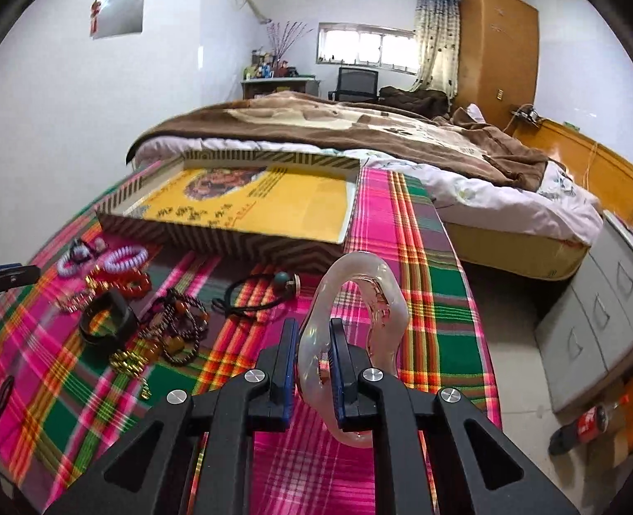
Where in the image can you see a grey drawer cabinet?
(592, 315)

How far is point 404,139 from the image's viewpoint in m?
0.89

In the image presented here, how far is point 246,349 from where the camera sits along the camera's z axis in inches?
6.26

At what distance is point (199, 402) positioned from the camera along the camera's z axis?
0.06 metres

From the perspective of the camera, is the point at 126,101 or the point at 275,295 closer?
the point at 275,295

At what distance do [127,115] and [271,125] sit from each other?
109.3 cm

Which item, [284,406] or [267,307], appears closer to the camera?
[284,406]

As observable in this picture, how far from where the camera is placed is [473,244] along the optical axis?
0.66 meters

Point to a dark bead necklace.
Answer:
(180, 320)

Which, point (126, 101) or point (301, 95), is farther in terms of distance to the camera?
point (301, 95)

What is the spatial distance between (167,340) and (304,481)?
13.1 cm

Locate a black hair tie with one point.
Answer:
[254, 295]

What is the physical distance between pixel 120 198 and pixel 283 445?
1.217ft

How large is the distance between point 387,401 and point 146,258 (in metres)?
0.26

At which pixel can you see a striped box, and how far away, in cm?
[246,237], 20.8 cm

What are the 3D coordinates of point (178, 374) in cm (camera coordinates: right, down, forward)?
(-9.2, 7.7, 13.8)

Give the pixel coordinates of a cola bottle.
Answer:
(580, 427)

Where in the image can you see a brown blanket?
[353,125]

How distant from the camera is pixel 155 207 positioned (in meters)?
0.30

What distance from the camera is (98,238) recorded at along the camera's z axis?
248 mm

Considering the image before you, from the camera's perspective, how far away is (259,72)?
2.17 m

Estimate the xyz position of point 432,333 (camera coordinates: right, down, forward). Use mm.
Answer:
(89, 58, 175)

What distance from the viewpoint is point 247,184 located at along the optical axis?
34.7 cm
